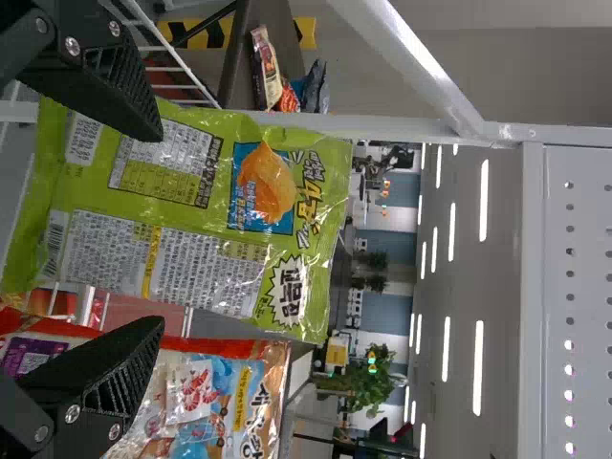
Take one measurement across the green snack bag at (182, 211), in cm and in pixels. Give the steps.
True span ≈ 19.1 cm
Edges: (53, 190), (335, 237)
Span in pixels = √((335 − 53)² + (237 − 190)²) = 286 px
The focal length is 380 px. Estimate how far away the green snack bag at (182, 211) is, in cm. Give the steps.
Depth = focal length × true span ÷ span in pixels = 380 × 19.1 ÷ 286 = 25.4 cm
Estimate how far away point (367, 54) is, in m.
1.787
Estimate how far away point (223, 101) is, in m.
0.988
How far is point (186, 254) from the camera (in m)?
0.241
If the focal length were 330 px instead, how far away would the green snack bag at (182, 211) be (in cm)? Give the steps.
Depth = focal length × true span ÷ span in pixels = 330 × 19.1 ÷ 286 = 22.0 cm
